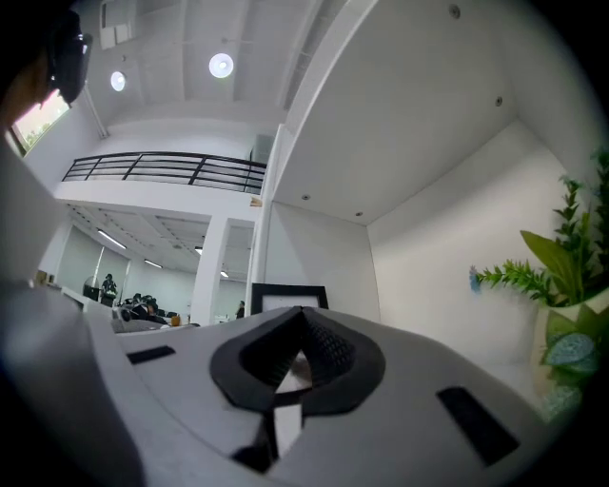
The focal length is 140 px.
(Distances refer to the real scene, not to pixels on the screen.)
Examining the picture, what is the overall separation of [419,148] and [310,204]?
0.202 metres

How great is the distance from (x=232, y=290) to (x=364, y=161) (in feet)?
15.626

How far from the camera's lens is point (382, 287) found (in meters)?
0.277

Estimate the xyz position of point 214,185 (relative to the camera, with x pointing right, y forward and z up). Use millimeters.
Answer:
(-1524, 2155, 927)

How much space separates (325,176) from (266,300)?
7.77 inches

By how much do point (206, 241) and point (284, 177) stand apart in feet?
5.618

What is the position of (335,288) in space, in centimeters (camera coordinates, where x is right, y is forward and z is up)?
(5.7, 24.6, -8.9)

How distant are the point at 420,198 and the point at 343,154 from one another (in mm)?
175

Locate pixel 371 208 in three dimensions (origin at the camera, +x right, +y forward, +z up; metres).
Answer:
(0.143, 0.281, 0.063)

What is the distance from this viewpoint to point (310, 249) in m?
0.256

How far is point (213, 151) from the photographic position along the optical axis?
246.8 centimetres

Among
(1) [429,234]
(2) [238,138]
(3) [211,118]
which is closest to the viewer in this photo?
(1) [429,234]

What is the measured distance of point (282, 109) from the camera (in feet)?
8.157

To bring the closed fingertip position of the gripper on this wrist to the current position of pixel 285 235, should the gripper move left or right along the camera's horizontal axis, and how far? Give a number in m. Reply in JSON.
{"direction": "left", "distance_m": 0.023}

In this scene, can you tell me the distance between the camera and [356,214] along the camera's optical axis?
30.2 cm

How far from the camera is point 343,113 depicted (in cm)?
12.3

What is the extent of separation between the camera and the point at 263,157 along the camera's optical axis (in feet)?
10.949

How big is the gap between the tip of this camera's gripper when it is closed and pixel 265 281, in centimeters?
11.0

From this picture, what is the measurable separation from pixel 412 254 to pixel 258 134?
3882 millimetres

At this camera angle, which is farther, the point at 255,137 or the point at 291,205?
the point at 255,137

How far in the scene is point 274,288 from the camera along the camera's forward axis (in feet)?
0.621

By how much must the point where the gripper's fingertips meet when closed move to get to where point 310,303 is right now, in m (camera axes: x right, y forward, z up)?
(0.018, 0.092, -0.042)

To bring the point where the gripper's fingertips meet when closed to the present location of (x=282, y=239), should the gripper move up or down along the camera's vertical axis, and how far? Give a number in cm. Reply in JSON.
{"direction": "up", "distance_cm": 5.3}

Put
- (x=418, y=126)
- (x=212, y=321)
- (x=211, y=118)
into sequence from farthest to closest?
(x=211, y=118) → (x=212, y=321) → (x=418, y=126)

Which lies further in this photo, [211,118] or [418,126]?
[211,118]

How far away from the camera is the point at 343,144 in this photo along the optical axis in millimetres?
158

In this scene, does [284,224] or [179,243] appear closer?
[284,224]
